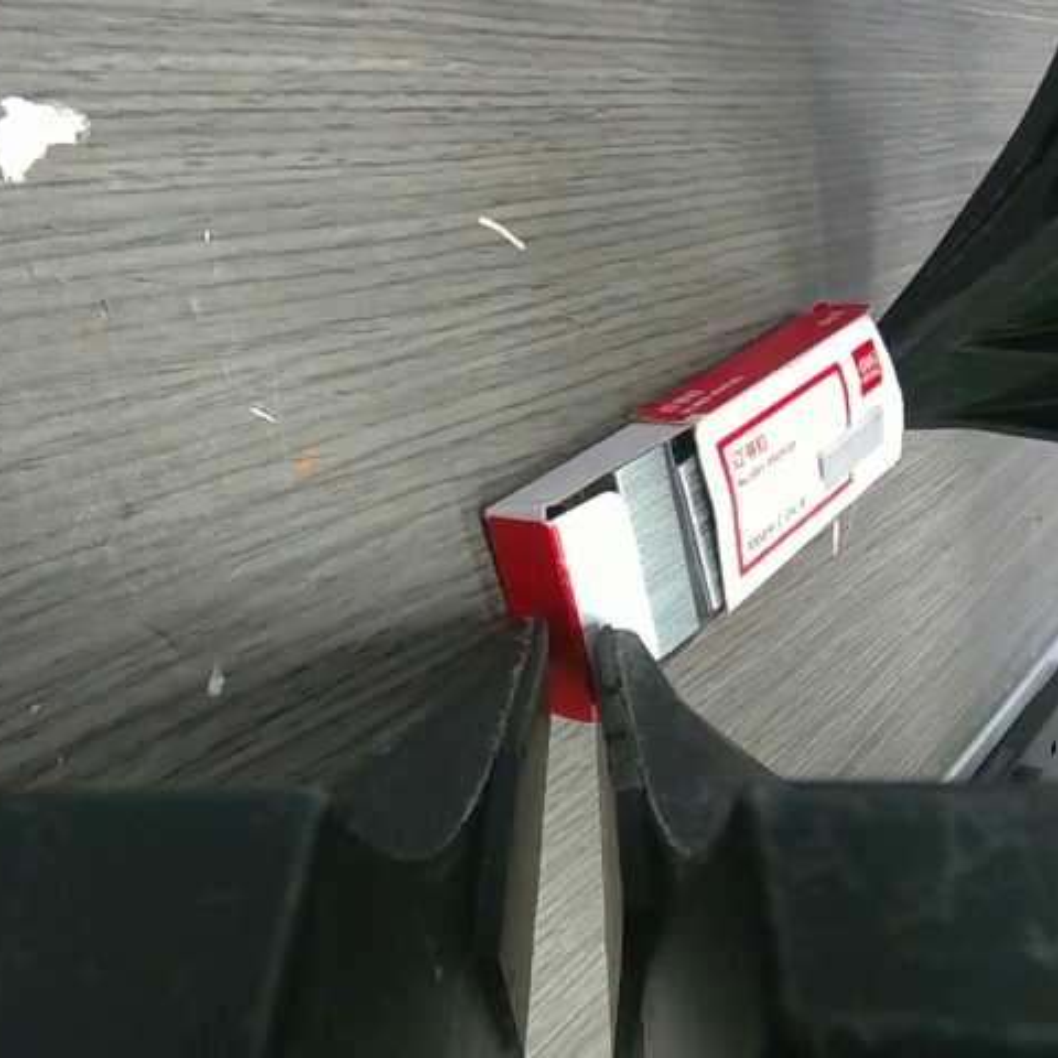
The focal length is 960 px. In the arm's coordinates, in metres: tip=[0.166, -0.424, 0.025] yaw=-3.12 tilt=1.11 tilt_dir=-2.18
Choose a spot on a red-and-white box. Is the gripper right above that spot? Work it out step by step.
Red-and-white box: pixel (640, 541)
Where the gripper would land: (523, 642)
Error right in the picture ≈ 0.011 m
Error up in the picture ≈ 0.017 m
Picture right, in the arm's axes = (cos(yaw), sin(yaw)) = (cos(-3.12), sin(-3.12)) = (-1.000, -0.022)
Picture up, in the arm's axes = (-sin(yaw), cos(yaw)) = (0.022, -1.000)
Move = error right × picture right + error up × picture up = 0.011 × (-1.000, -0.022) + 0.017 × (0.022, -1.000) = (-0.011, -0.017) m
Target = tip + move = (0.166, -0.424) + (-0.011, -0.017) = (0.155, -0.441) m
Length of the move = √((-0.011)² + (-0.017)²) = 0.02025 m
Lined up (within 0.02 m)? 0.02025 ≥ 0.02, so no
